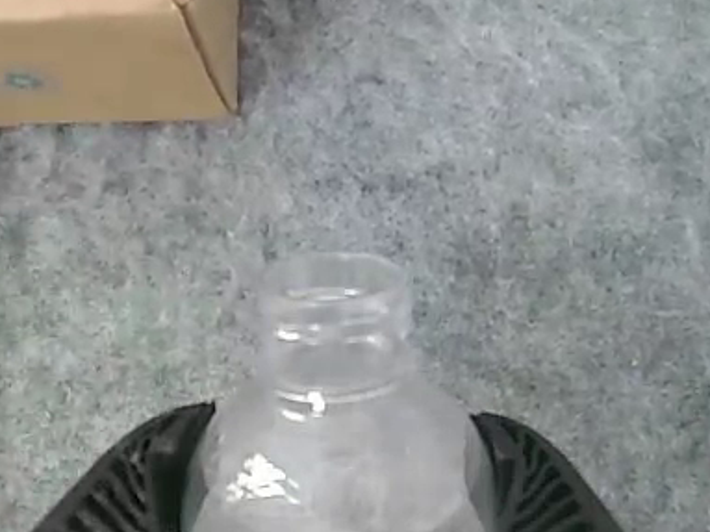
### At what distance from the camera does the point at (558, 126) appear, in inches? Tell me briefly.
The camera is separated from the point at (558, 126) by 7.5 in.

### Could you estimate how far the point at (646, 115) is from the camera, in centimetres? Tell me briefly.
The range from the camera to the point at (646, 115) is 18.9 cm.

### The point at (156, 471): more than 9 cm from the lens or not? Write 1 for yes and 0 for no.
1

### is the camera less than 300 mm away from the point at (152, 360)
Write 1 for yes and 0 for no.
1

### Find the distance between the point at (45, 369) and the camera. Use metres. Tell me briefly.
The distance between the lens and the point at (45, 369) is 0.189 m.

